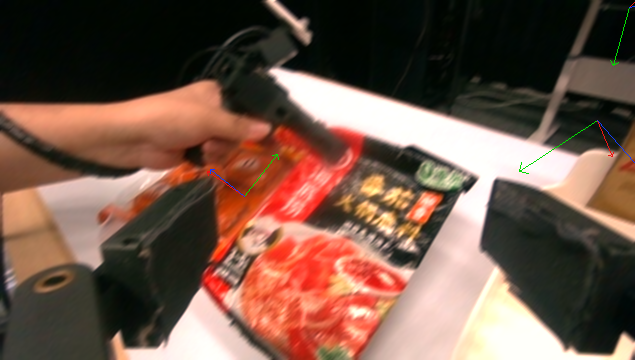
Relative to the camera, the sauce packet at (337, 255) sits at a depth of 25 cm.
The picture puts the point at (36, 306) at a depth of 5 cm.
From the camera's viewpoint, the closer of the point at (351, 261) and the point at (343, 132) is the point at (351, 261).
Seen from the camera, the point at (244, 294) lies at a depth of 24 cm.
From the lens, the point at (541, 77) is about 186 cm away.
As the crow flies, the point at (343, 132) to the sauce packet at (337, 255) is 12 cm.
